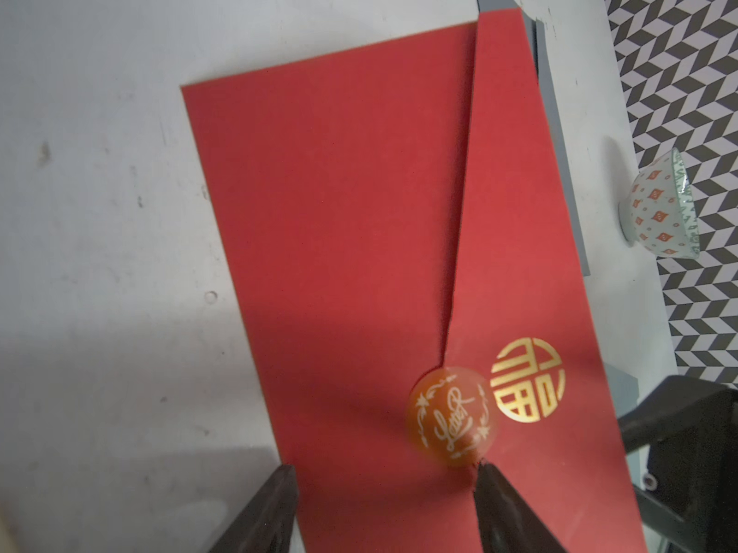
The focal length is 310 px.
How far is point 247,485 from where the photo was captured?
0.091 metres

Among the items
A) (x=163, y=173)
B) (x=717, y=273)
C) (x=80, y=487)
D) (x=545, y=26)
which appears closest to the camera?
(x=80, y=487)

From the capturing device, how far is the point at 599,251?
32.0cm

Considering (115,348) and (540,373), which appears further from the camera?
(540,373)

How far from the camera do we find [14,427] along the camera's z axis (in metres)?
0.067

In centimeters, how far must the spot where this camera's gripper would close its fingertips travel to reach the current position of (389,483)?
1.0

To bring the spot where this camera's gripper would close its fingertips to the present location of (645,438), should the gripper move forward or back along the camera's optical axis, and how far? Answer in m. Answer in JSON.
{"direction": "forward", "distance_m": 0.021}

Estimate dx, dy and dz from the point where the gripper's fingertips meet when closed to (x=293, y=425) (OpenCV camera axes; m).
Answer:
(-0.025, -0.011, 0.006)

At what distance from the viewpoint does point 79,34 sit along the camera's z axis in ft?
0.290

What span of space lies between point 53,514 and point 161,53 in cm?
11.9

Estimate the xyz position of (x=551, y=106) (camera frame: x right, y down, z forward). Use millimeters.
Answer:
(169, -147, 296)

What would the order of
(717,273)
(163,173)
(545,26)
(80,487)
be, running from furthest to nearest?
(717,273) → (545,26) → (163,173) → (80,487)

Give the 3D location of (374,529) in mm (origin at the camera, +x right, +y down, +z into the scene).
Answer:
(2, 77, 95)

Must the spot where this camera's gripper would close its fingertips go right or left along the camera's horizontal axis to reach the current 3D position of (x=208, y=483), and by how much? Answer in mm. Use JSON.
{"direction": "left", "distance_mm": 47}

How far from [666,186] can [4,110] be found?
0.467 meters

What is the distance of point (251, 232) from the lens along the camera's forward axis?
101 millimetres

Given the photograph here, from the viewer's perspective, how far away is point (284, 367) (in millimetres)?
99

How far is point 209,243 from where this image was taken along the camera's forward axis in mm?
98

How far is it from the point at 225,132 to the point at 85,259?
0.052 meters

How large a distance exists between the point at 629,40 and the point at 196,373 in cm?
77.1

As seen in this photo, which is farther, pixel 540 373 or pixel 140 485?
pixel 540 373

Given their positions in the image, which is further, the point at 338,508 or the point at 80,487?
the point at 338,508

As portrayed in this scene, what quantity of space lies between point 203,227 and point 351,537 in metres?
0.104

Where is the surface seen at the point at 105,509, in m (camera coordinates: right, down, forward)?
(-0.064, 0.053, 0.072)

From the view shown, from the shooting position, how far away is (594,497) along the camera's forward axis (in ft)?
0.330

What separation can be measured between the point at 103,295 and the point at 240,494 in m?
0.065

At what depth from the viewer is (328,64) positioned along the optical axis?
0.348 ft
